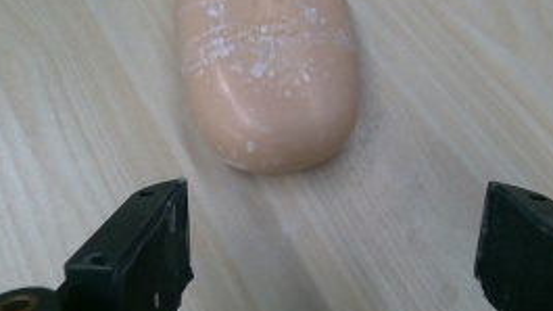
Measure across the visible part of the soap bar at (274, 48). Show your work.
True size ≈ 5.6 cm
Edge pixels: (178, 57), (354, 41)
Size in pixels = √((354 − 178)² + (57 − 41)²) = 177 px
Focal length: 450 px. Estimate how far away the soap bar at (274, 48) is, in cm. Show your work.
Depth = focal length × true size ÷ size in pixels = 450 × 5.6 ÷ 177 = 14.2 cm
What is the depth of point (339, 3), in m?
0.149
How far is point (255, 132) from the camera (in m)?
0.133
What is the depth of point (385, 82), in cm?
16.5
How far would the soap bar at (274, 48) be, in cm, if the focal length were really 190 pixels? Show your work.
Depth = focal length × true size ÷ size in pixels = 190 × 5.6 ÷ 177 = 6.0 cm
